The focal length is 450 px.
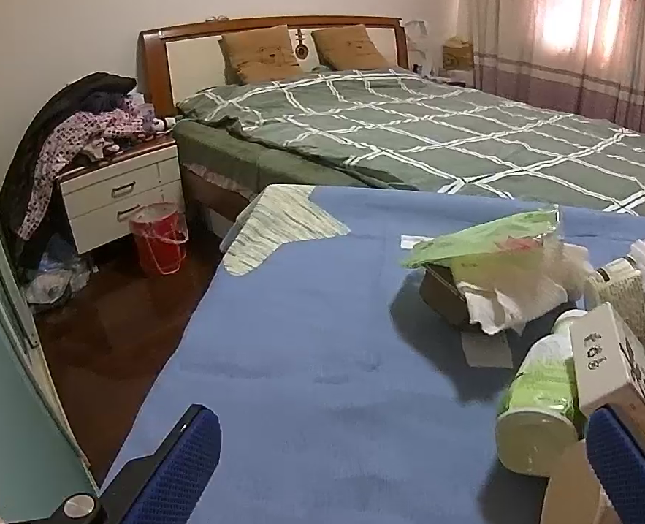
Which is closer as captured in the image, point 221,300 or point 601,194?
point 221,300

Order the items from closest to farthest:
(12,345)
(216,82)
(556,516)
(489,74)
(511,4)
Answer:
1. (556,516)
2. (12,345)
3. (216,82)
4. (511,4)
5. (489,74)

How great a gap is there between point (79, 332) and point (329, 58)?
82.47 inches

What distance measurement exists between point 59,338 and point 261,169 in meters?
1.06

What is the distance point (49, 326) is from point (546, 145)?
218.4 centimetres

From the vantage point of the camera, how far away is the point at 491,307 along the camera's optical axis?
0.31 m

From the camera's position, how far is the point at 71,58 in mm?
1843

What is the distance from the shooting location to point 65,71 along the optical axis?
1852 mm

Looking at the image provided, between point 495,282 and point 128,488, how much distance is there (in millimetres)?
313

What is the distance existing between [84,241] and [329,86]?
1467mm

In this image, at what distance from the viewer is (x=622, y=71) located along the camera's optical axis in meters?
2.41

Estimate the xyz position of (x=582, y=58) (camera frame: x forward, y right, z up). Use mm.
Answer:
(2625, 1817, 1530)

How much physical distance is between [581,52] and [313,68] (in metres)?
1.93

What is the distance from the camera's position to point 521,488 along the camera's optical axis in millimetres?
228

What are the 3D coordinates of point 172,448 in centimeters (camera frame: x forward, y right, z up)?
(9.2, -3.5, -4.1)

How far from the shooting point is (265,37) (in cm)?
231.7

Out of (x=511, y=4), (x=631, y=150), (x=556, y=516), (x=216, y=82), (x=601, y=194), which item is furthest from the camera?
(x=511, y=4)

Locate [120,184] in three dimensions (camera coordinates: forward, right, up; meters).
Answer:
(1.864, -0.922, 0.352)

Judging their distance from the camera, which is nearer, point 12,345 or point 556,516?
point 556,516

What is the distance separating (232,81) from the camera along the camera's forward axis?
230.3 cm

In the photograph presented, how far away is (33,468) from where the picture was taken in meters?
0.66

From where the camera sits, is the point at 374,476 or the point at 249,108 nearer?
the point at 374,476

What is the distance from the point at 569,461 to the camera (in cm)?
19.0
